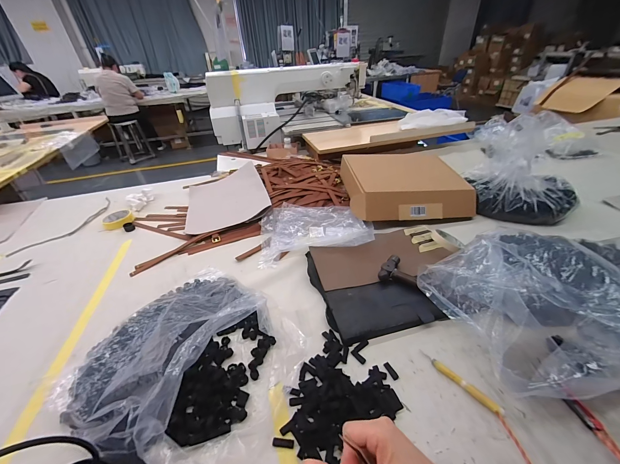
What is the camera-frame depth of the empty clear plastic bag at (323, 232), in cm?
73.8
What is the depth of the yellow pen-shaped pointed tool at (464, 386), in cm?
41.6
